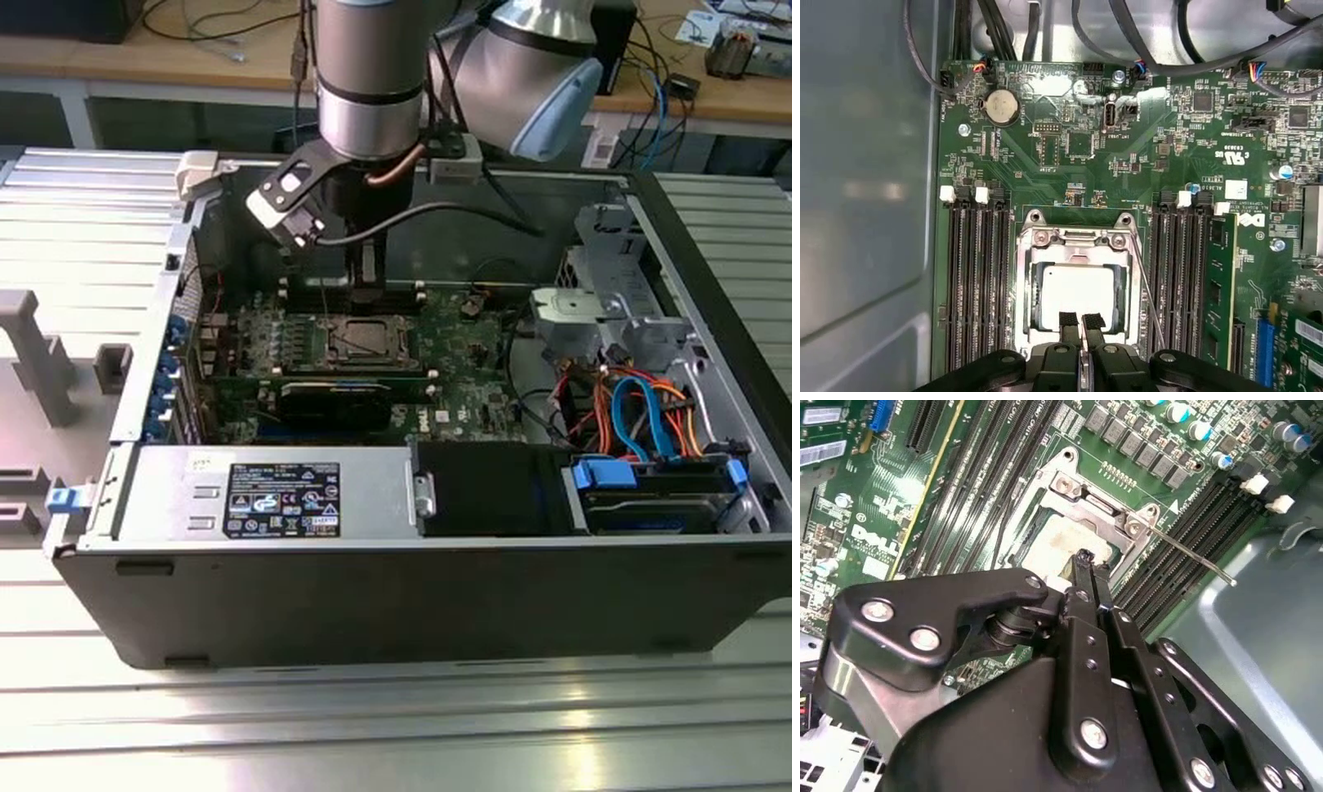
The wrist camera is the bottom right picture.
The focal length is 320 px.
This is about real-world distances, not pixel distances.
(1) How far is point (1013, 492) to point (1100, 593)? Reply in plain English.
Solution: A string stretched from point (1013, 492) to point (1100, 593) would measure 75 millimeters.
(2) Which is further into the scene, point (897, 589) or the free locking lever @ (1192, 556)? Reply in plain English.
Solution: Of point (897, 589) and the free locking lever @ (1192, 556), the camera is farther from the free locking lever @ (1192, 556).
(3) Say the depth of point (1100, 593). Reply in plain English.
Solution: In camera coordinates, point (1100, 593) has a depth of 145 millimeters.
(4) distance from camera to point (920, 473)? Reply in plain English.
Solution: From the viewpoint of this photo, point (920, 473) is 169 millimeters away.
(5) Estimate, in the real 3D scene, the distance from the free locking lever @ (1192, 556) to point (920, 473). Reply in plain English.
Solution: The distance of the free locking lever @ (1192, 556) from point (920, 473) is about 142 millimeters.
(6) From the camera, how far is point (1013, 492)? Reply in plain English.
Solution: The distance between the lens and point (1013, 492) is 174 millimeters.
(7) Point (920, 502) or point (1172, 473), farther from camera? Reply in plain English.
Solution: From the camera's viewpoint, the farther of point (920, 502) and point (1172, 473) is point (1172, 473).
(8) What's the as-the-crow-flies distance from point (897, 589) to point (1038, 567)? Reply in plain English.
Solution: Straight-line distance, point (897, 589) to point (1038, 567): 117 millimeters.
